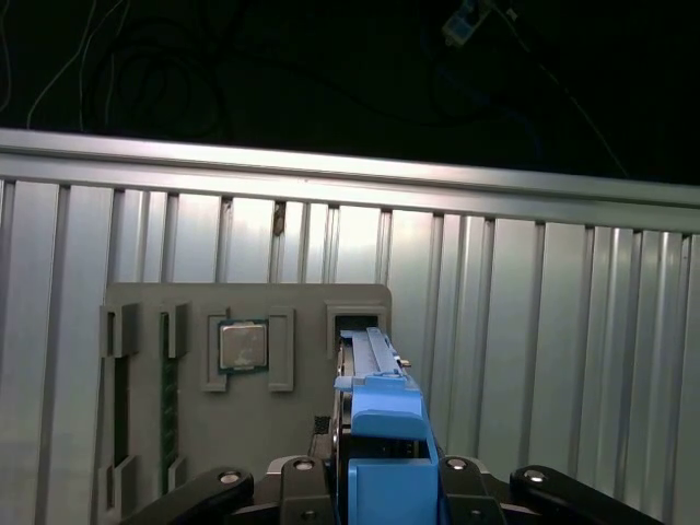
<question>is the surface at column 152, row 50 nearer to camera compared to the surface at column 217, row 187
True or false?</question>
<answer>false</answer>
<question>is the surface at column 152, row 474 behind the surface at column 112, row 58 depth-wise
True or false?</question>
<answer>false</answer>
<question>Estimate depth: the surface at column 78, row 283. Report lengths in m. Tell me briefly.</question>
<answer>Estimated at 0.317 metres.</answer>
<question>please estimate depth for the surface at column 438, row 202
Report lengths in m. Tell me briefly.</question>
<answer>0.330 metres from the camera.</answer>
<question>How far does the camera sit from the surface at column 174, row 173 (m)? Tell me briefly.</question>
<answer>The camera is 0.321 metres from the surface at column 174, row 173.</answer>
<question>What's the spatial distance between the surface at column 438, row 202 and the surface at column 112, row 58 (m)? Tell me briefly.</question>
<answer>1.220 metres</answer>
